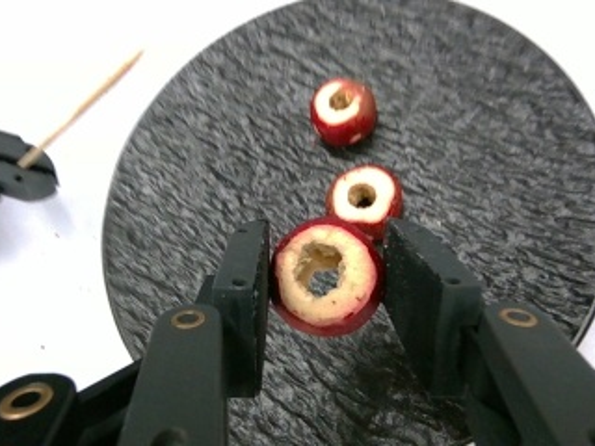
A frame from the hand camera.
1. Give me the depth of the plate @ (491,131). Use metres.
The depth is 0.165 m.
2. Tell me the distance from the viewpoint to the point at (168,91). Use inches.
8.2 in, roughly.
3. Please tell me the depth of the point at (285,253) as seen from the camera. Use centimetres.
I'd estimate 8.6 cm.
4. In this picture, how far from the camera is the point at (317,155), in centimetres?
Roughly 18.9 cm from the viewpoint.
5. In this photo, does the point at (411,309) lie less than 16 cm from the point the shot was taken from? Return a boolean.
True
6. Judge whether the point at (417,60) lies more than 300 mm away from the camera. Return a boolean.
False
